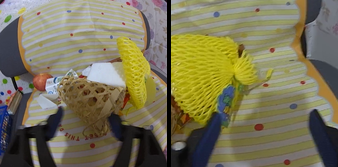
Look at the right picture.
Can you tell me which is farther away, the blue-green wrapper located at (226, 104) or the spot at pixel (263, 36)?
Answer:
spot at pixel (263, 36)
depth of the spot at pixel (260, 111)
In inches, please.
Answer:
11.9
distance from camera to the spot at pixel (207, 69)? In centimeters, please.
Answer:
24.0
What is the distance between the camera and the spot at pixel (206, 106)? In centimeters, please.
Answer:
24.0
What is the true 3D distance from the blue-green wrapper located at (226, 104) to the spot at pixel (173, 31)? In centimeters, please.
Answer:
25.5
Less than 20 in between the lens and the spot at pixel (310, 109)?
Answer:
Yes
